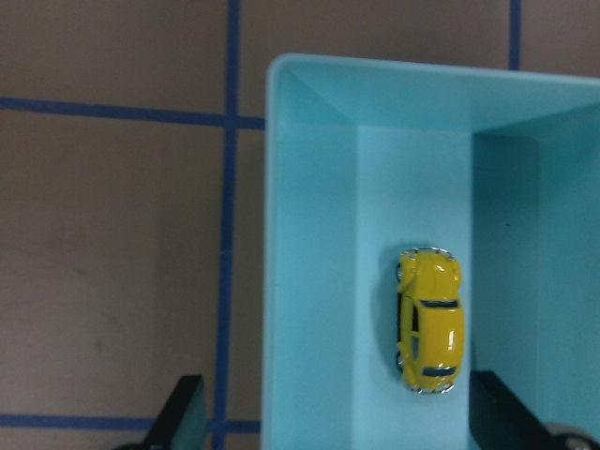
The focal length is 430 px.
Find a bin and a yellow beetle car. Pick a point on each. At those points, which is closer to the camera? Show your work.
Bin: at (309, 281), depth: about 34.3 cm
Yellow beetle car: at (429, 322), depth: about 30.6 cm
Compare the depths: 30.6 < 34.3
Closer: yellow beetle car
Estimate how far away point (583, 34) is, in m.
0.374
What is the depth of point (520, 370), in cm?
36.0
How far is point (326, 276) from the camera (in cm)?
34.5
